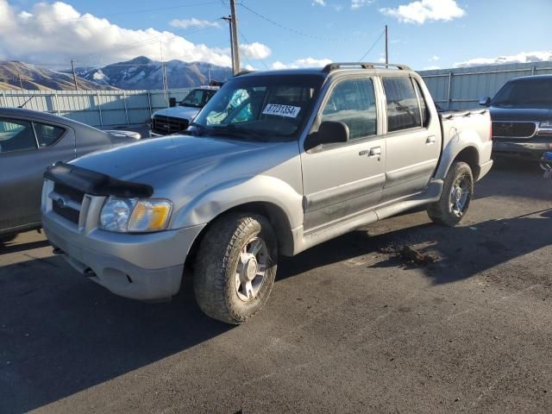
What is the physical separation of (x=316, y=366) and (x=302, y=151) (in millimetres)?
1686

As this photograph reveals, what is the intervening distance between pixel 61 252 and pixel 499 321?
3484 millimetres

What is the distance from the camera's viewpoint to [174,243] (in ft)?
9.43

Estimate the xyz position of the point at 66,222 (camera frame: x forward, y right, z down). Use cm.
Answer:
(325, -156, 12)

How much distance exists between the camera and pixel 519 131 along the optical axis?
8.74 metres

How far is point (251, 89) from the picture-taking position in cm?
436

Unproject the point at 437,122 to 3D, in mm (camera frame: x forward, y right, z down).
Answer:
(5117, 1897, -996)

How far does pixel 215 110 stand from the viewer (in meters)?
4.41

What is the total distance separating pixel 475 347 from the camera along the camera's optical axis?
306cm

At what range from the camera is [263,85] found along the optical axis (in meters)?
4.28

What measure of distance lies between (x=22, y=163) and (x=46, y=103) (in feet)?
76.8

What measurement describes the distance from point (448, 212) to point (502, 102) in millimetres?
5683

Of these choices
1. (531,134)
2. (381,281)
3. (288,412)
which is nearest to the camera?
(288,412)

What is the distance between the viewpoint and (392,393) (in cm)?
262

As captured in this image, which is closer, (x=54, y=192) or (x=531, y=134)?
(x=54, y=192)

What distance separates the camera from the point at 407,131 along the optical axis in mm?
4711

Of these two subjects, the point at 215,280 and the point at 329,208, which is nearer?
the point at 215,280

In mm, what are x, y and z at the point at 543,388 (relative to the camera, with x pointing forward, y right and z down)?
(2615, 1605, 1088)

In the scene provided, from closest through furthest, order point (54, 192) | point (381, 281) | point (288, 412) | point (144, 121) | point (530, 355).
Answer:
point (288, 412) < point (530, 355) < point (54, 192) < point (381, 281) < point (144, 121)

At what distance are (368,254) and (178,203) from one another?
2634mm

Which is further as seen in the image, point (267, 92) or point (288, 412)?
point (267, 92)

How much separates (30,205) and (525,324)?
4.92 m

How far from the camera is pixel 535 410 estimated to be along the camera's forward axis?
8.04ft
